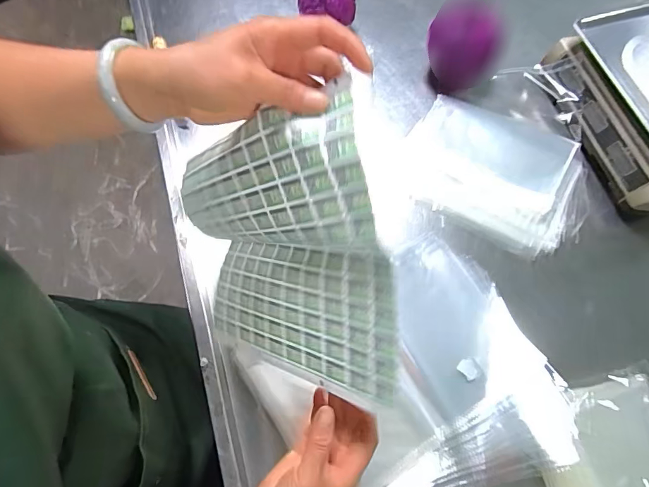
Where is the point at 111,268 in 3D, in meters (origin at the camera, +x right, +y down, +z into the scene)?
(-0.779, 0.091, 1.462)

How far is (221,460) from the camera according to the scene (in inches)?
19.96

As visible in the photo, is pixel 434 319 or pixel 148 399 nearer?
pixel 148 399

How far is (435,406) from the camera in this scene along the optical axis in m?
0.552

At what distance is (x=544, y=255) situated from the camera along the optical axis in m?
0.640

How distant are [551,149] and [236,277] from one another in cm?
57.2

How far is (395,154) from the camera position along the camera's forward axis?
28.05 inches

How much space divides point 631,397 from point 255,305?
53.4cm

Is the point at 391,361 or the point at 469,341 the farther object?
the point at 469,341

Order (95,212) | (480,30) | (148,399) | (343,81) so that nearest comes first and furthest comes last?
(343,81) < (148,399) < (480,30) < (95,212)

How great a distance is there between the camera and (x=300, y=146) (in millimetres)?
301

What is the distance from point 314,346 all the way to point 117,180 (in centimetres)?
147.0

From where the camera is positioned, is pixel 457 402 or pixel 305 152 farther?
pixel 457 402

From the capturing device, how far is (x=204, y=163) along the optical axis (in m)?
0.404

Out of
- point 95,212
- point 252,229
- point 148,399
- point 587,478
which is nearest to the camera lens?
point 252,229

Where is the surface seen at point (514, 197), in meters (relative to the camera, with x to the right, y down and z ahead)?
(0.319, -0.078, 0.669)

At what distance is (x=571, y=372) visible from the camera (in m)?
0.574

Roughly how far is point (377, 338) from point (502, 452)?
0.344 metres

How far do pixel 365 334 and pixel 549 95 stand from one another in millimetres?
648

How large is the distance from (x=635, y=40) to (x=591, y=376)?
1.863 ft

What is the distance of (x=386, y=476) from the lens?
0.517m

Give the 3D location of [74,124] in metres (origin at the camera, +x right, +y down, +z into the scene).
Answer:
(-0.216, -0.103, 0.346)

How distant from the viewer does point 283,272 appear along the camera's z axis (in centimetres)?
40.2
